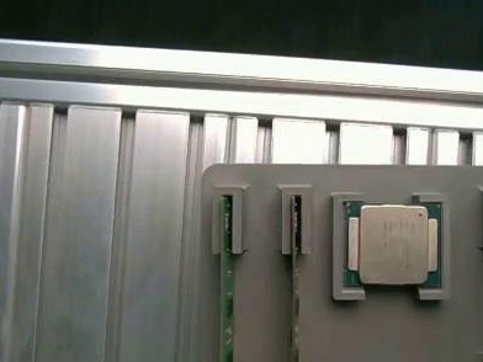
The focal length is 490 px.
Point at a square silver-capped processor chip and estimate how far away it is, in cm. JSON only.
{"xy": [393, 232], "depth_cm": 26.3}
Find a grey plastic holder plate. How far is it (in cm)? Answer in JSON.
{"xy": [398, 352], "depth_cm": 27.4}
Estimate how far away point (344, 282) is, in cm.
26.4
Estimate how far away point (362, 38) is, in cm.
115.6
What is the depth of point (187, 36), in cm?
113.5
